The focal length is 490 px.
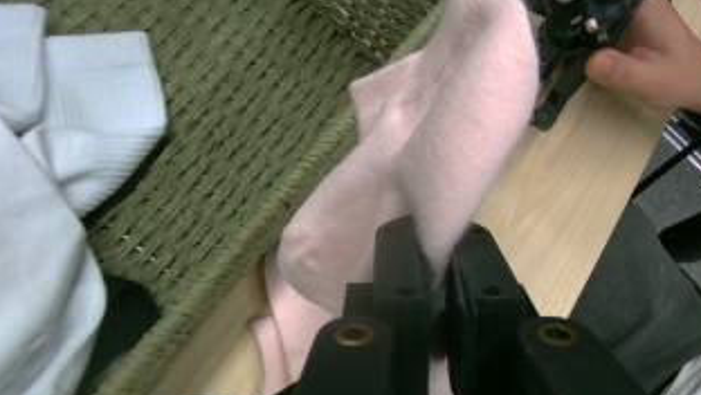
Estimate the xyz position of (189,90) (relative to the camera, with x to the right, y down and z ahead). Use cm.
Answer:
(-9.3, -6.1, 29.3)

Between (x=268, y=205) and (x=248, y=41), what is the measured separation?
0.176 metres

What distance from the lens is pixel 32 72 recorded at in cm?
25.7

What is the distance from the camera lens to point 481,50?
3.52 inches

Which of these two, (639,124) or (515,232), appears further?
(639,124)

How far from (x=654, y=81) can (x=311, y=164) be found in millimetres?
248

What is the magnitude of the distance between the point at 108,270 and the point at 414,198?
0.670 ft

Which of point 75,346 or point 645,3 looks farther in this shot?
point 645,3

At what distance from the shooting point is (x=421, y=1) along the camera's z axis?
0.876 ft

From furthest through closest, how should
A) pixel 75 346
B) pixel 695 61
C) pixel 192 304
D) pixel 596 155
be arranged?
pixel 596 155, pixel 695 61, pixel 75 346, pixel 192 304

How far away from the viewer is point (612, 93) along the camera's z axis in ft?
1.299

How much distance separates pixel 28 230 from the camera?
22.3 centimetres

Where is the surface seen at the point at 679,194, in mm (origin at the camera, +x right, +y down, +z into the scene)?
(908, -10, 1284)

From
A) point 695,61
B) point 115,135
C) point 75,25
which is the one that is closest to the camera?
point 115,135

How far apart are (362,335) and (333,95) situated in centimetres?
26.1

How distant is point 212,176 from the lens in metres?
0.284

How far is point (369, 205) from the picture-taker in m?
0.142

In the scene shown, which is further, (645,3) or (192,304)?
(645,3)

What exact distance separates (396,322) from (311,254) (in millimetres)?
85

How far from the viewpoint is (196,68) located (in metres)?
0.298

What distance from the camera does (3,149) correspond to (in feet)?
0.750

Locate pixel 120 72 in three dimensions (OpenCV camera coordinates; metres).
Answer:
(-0.124, -0.067, 0.276)

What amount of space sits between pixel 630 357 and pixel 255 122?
380mm
